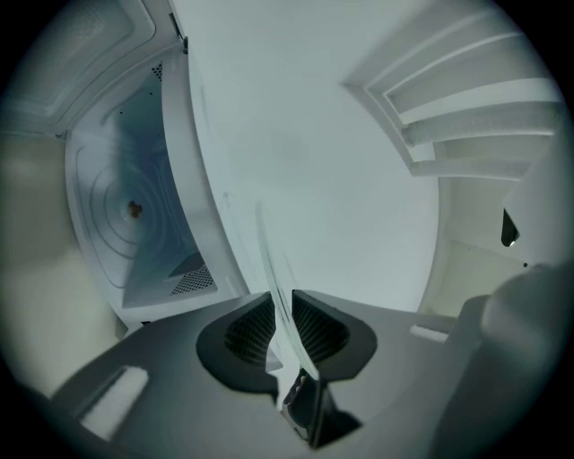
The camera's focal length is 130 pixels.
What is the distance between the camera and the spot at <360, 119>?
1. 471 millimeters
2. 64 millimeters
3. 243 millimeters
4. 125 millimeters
1
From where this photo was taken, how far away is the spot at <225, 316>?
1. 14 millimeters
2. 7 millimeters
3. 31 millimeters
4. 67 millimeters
4
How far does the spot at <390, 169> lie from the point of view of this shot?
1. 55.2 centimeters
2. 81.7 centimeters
1
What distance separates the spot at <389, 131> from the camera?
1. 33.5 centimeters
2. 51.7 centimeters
2
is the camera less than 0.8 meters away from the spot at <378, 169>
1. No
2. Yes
2
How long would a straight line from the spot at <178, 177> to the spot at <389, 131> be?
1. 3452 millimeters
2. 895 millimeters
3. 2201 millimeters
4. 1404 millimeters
2
